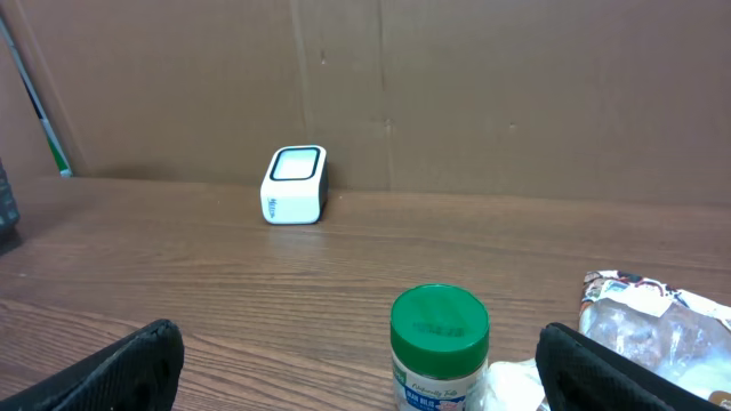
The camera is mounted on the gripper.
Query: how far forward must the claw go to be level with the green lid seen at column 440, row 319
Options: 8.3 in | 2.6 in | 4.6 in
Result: 4.6 in
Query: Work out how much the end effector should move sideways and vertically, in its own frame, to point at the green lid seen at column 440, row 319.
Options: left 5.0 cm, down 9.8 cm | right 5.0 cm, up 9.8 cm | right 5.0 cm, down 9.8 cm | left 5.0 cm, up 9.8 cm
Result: right 5.0 cm, down 9.8 cm
